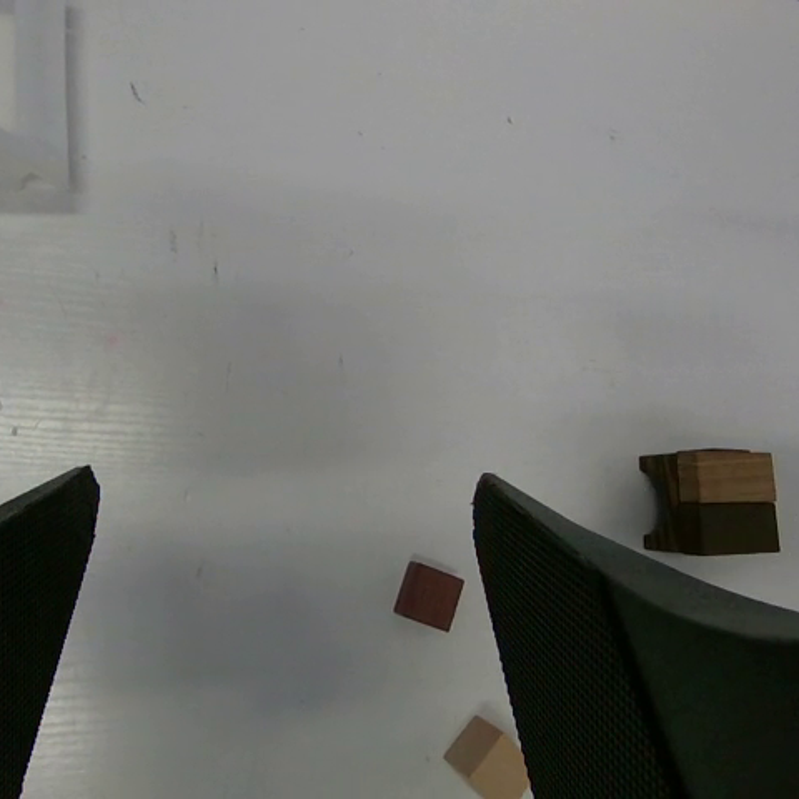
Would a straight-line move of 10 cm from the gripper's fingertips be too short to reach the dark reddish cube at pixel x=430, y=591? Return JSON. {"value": true}
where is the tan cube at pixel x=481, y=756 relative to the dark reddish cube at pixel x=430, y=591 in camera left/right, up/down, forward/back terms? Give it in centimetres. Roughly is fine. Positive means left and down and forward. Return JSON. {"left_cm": -2, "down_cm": 8, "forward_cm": -2}
